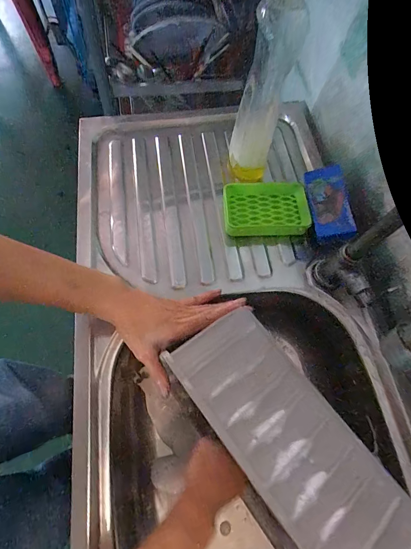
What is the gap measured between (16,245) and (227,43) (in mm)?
671

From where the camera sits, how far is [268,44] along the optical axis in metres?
0.34

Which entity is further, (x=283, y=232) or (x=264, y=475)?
(x=283, y=232)

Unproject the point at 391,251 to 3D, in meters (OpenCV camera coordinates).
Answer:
(0.214, -0.028, 0.374)

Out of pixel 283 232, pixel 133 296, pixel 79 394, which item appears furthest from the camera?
pixel 283 232

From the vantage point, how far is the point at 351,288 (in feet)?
1.31

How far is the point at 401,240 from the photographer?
0.37 metres

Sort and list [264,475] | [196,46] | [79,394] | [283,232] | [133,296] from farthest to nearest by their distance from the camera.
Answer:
[196,46]
[283,232]
[79,394]
[133,296]
[264,475]

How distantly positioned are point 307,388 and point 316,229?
21.8 cm

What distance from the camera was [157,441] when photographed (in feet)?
1.62

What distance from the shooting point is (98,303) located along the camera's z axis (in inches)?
13.33

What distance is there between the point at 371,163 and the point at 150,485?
54.5 centimetres

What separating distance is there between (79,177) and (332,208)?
0.39m

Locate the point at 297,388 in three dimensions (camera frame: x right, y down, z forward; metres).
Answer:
(0.092, 0.113, 0.331)

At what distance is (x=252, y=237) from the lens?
0.47 m

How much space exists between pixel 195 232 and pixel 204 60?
19.21 inches

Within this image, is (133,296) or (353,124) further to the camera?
(353,124)

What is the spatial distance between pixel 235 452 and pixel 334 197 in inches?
13.42

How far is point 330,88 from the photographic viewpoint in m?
0.50

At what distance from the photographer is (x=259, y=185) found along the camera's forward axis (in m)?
0.48

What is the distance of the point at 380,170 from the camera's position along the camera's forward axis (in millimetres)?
427

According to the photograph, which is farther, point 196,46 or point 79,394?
point 196,46

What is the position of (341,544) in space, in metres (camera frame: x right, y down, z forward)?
(0.112, 0.220, 0.282)
